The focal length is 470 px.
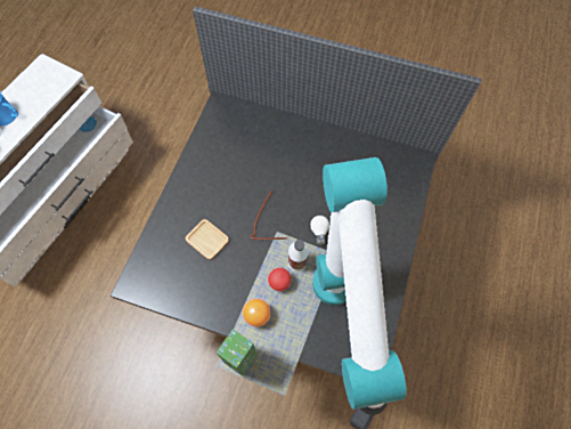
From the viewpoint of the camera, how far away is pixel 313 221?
1.472 metres

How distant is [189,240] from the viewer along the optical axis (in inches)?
58.78

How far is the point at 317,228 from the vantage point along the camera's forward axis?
146.4 cm

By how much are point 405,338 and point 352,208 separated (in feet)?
4.069

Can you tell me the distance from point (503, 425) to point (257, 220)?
1.290 metres

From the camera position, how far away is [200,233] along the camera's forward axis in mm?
1503

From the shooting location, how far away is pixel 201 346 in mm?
1982

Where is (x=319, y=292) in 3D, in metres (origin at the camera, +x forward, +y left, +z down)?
(1.393, -0.101, 0.229)

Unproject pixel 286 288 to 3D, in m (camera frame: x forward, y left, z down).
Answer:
(1.394, -0.004, 0.216)

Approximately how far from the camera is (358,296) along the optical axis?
3.133 ft

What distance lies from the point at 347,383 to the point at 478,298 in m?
1.296

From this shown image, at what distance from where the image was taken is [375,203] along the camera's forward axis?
96.3cm

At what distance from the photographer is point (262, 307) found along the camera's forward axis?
1.338 metres

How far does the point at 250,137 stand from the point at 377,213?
515mm

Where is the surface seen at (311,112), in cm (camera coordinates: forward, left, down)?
(166.2, -9.3, -35.8)

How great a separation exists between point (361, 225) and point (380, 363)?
0.280 m

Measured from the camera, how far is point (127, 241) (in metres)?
2.175
